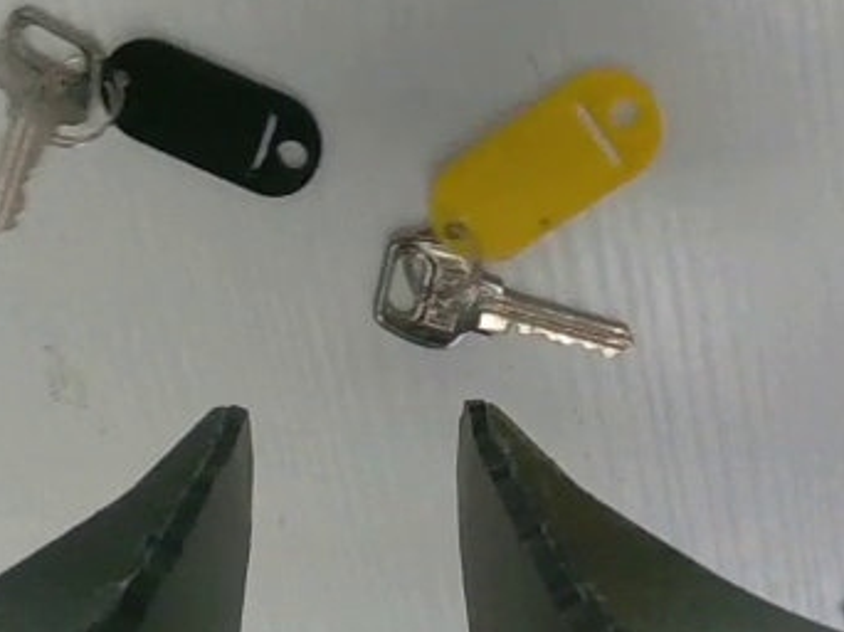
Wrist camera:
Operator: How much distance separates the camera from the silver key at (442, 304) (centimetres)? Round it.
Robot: about 22 centimetres
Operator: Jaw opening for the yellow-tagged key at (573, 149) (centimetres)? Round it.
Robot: about 2 centimetres
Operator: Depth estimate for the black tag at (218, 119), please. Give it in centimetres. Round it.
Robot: about 22 centimetres
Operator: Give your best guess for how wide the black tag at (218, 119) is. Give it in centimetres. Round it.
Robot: about 2 centimetres
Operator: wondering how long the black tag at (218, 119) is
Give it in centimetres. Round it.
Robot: about 4 centimetres
